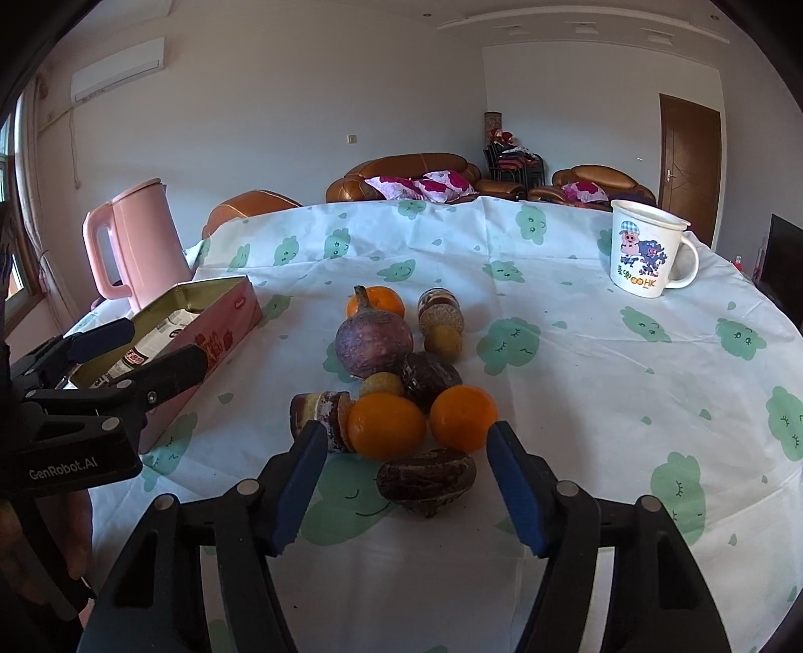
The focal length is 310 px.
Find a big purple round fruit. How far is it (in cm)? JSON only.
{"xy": [374, 343], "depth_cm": 18.3}
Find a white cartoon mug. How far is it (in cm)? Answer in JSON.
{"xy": [647, 251], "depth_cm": 24.3}
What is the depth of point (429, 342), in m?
0.207
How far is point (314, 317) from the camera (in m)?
0.284
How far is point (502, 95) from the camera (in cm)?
325.6
